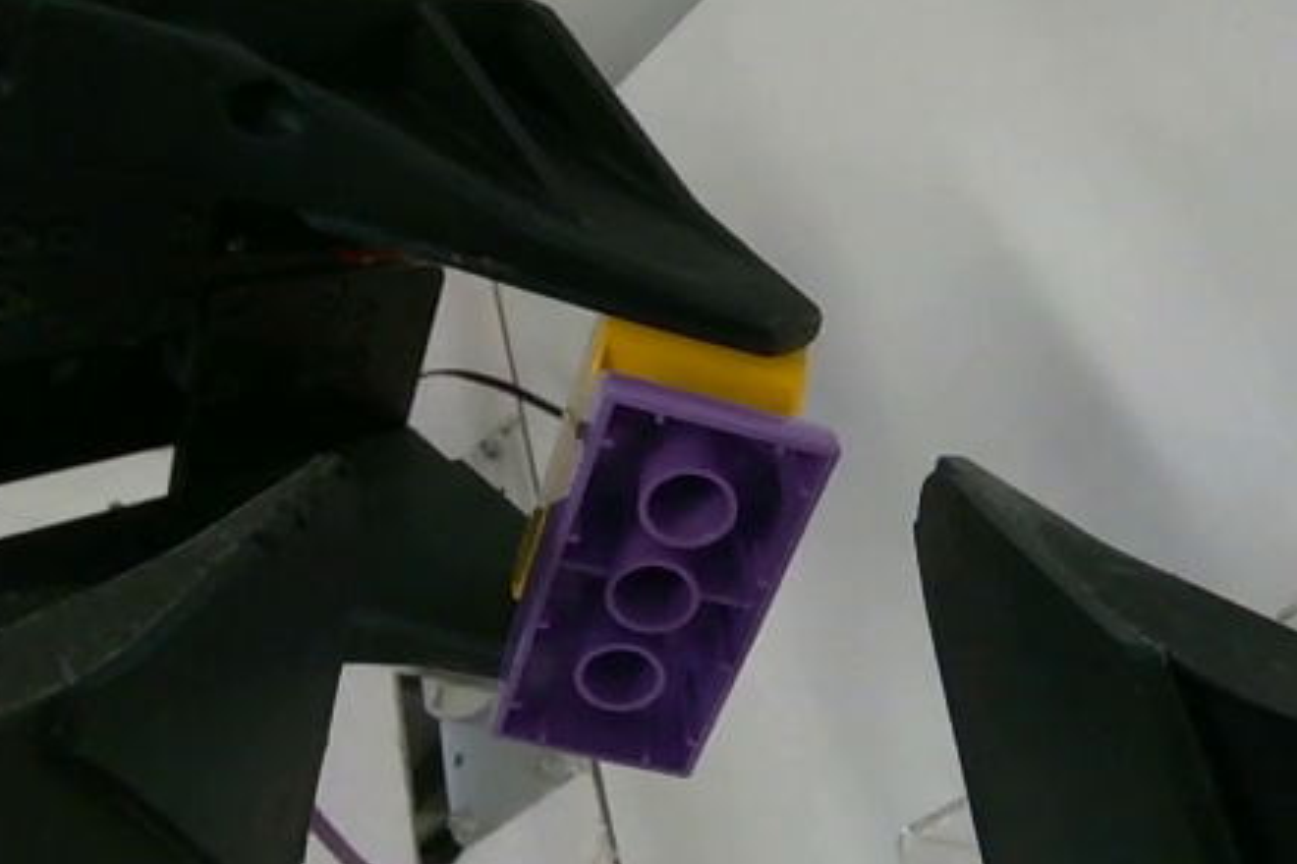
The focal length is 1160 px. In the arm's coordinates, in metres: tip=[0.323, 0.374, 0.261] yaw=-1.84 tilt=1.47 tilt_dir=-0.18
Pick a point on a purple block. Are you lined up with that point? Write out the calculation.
Purple block: at (676, 532)
Going straight down, the gripper lands at: (722, 525)
Offset right in the image ≈ -0.006 m
Offset up in the image ≈ -0.001 m
Image right, in the arm's axes = (cos(yaw), sin(yaw)) = (cos(-1.84), sin(-1.84)) = (-0.266, -0.964)
Image up, in the arm's axes = (-sin(yaw), cos(yaw)) = (0.964, -0.266)
Move = offset right · image right + offset up · image up = -0.006 · (-0.266, -0.964) + (-0.001) · (0.964, -0.266) = (0.001, 0.006) m
New position = tip + move = (0.323, 0.374) + (0.001, 0.006) = (0.324, 0.380) m
Length of the move = √(0.001² + 0.006²) = 0.006 m
Lined up (within 0.02 m)? 0.006 < 0.02, so yes
